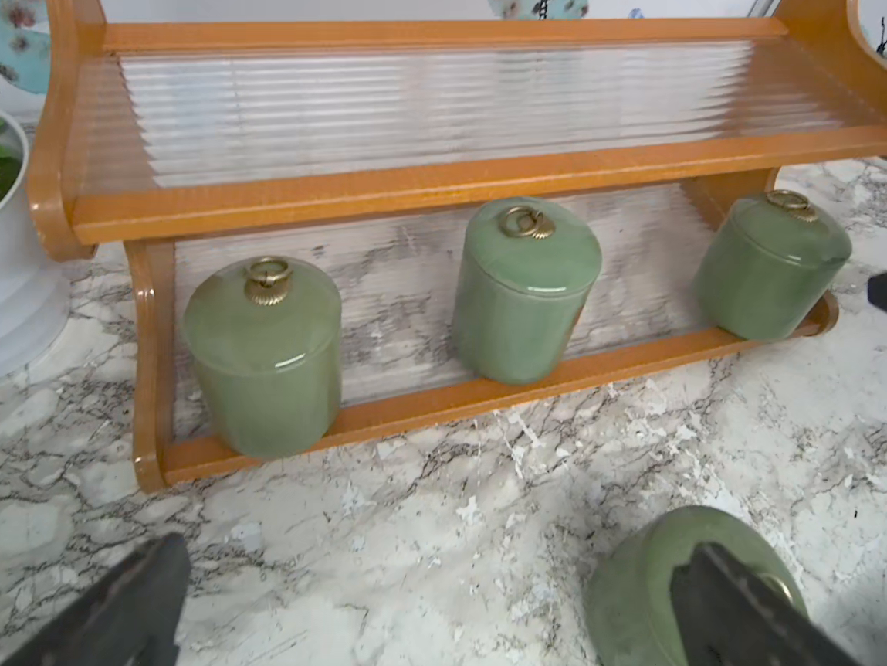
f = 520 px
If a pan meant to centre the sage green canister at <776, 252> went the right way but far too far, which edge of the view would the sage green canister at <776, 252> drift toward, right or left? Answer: left
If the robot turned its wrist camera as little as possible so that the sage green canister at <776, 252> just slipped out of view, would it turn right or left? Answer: left
